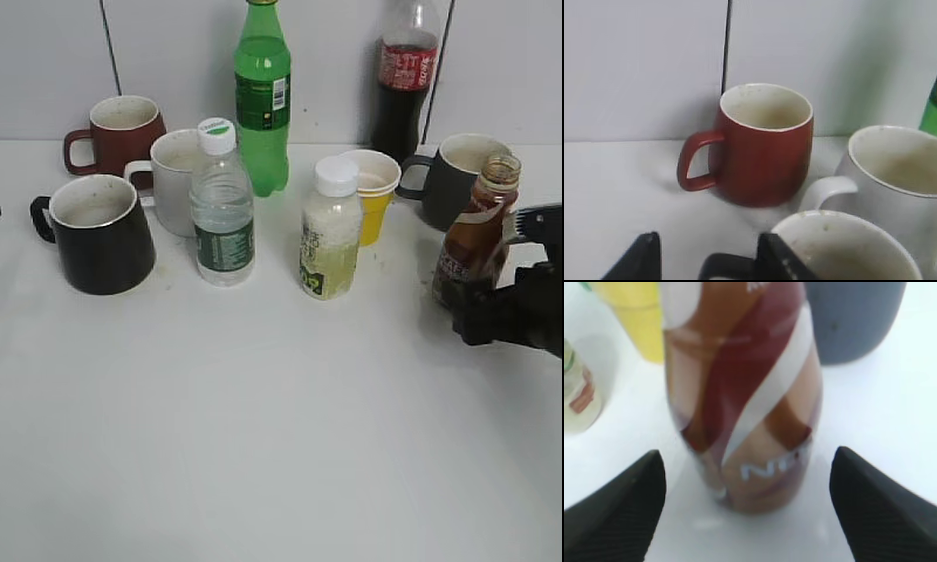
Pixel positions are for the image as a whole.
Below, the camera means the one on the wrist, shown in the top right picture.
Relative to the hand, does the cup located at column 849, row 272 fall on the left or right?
right

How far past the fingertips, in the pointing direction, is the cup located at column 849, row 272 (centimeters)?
11 centimeters

